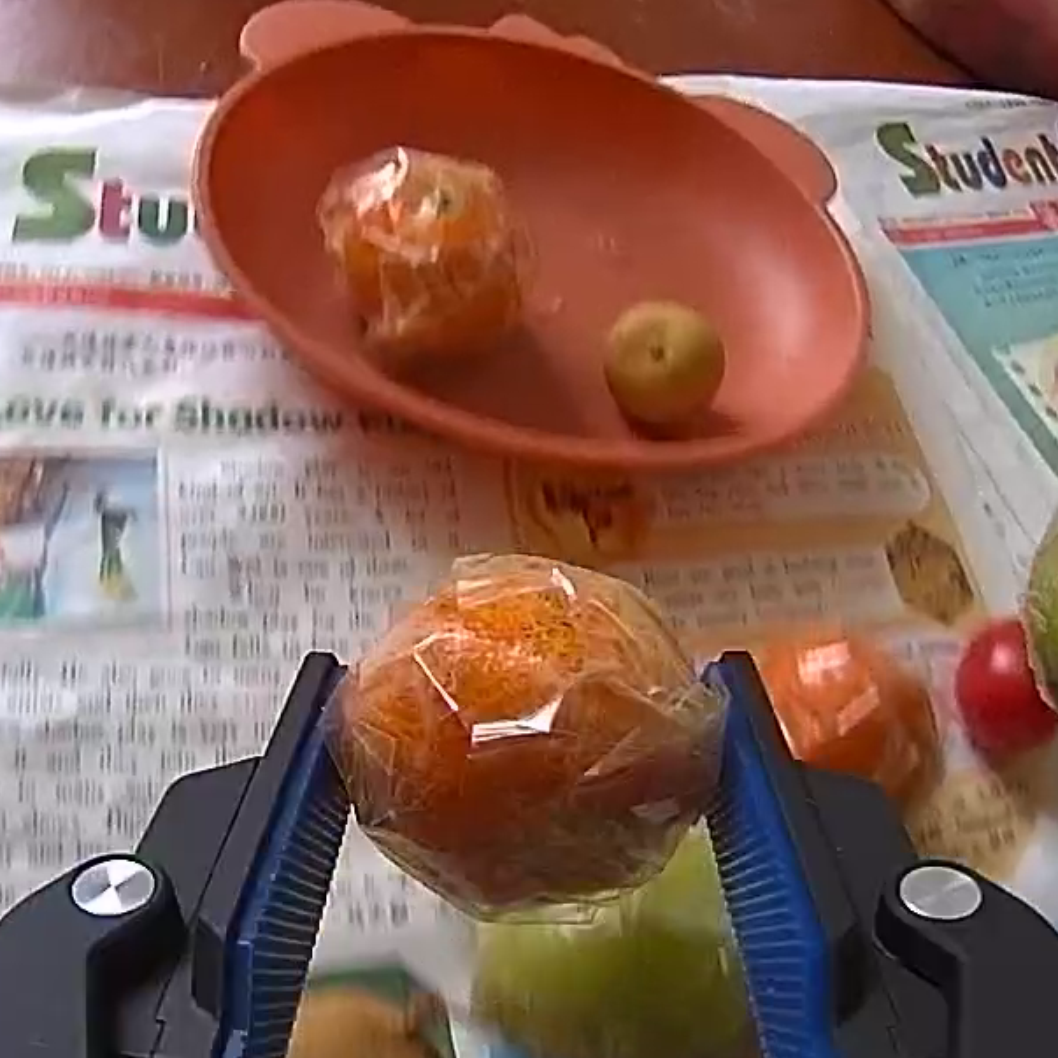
| breadth of the wrapped orange | 3.8 cm |
| farther of the small yellow fruit and the plate | the plate |
